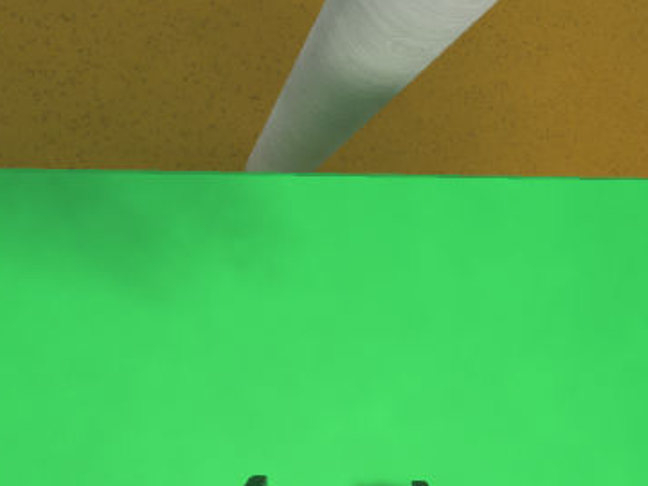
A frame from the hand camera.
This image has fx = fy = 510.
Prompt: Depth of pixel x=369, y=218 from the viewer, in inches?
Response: Around 9 in.

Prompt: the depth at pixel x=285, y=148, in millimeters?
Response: Around 606 mm.

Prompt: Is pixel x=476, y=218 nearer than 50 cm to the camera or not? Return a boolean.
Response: True

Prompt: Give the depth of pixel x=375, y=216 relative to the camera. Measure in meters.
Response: Around 0.24 m.

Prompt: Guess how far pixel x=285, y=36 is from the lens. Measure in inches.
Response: Around 36 in.

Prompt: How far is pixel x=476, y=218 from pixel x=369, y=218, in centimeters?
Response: Around 6 cm.

